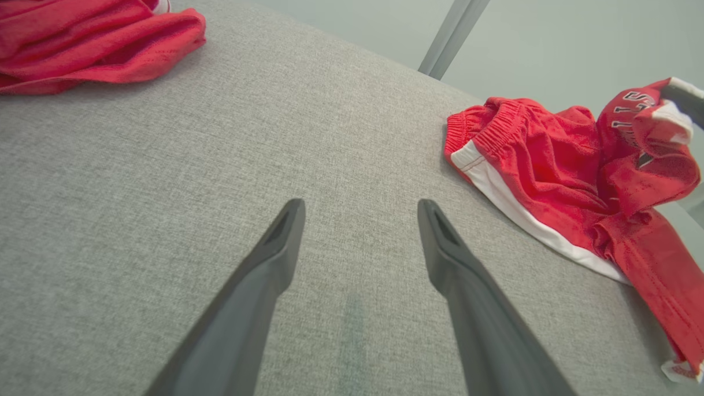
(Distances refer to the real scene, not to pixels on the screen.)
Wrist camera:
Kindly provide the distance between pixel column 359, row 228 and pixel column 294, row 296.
5.4 centimeters
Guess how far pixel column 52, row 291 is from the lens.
10.4 centimeters
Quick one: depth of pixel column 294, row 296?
13.3 centimeters
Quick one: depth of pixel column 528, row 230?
21.6 centimeters
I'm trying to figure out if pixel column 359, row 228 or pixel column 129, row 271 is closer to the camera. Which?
Pixel column 129, row 271
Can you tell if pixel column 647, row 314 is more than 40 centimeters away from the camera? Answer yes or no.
No
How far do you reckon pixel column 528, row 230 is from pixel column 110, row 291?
25.6 centimeters
